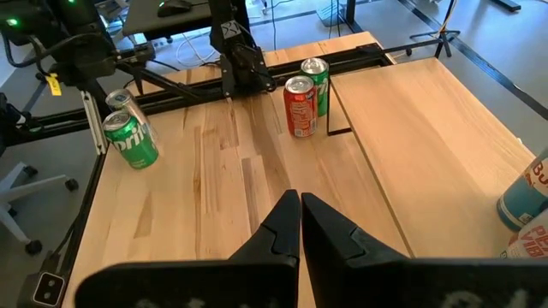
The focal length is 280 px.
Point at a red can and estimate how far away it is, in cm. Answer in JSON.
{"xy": [300, 91], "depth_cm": 52.5}
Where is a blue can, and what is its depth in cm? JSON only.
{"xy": [522, 204], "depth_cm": 26.6}
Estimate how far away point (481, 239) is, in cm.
28.5
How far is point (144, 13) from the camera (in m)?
1.018
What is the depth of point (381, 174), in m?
0.353
